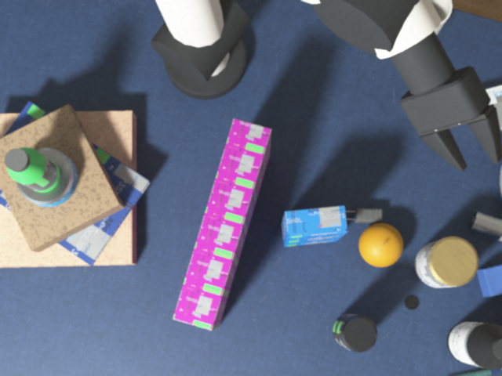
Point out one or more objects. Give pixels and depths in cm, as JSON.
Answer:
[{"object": "charger", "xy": [367, 215], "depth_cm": 124.8}, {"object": "box", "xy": [314, 225], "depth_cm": 109.9}]

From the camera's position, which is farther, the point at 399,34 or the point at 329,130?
the point at 329,130

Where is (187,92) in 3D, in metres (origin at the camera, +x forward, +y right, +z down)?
(1.278, -0.105, -0.157)

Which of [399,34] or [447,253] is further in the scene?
[447,253]

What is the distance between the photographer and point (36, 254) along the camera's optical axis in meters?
1.223

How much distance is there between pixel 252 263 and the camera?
1.265 m

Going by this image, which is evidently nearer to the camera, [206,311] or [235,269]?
[206,311]

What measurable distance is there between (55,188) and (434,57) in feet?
1.898

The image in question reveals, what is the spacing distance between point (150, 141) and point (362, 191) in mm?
361

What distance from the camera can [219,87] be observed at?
1.274 metres

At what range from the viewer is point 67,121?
1191 millimetres

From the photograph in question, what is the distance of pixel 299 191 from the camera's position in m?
1.282

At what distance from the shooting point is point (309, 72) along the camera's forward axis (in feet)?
4.305

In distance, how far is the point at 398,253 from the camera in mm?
1214

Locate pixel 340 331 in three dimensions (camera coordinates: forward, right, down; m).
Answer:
(1.130, 0.129, 0.208)

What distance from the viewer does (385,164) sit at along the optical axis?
4.225 ft

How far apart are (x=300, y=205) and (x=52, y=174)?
1.329 ft

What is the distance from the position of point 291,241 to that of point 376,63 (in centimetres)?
35.6
